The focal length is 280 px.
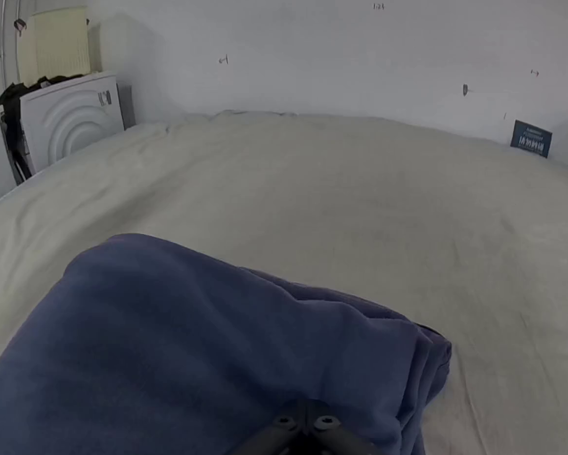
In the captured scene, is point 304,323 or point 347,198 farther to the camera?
point 347,198

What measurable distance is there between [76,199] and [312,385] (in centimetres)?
48.6

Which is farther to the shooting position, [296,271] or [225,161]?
[225,161]

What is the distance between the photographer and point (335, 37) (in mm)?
919

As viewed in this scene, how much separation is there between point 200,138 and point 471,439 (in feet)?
2.337

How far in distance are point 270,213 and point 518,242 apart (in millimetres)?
260

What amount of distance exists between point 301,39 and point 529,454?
49.12 inches

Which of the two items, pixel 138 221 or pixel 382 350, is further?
pixel 138 221

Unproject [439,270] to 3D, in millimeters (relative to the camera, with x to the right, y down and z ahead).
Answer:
(119, 29, 190)

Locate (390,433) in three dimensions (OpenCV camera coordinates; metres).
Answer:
(0.039, 0.076, 0.079)

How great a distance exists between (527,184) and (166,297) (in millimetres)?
566

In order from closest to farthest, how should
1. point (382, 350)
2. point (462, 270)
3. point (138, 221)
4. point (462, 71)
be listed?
point (382, 350) < point (462, 270) < point (138, 221) < point (462, 71)

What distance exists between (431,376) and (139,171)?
1.684ft

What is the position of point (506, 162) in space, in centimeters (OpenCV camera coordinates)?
(50.0, -17.7, 49.9)

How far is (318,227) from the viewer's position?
0.249 m

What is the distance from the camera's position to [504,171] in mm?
428

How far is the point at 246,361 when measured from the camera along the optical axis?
4.06 inches

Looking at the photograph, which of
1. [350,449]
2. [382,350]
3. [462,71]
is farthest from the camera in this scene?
[462,71]

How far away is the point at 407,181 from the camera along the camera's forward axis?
1.134 ft

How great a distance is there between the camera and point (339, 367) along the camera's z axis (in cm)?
9.9

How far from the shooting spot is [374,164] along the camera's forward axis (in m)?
0.402

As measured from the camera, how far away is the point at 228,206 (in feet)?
0.964

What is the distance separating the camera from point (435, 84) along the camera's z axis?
862 millimetres
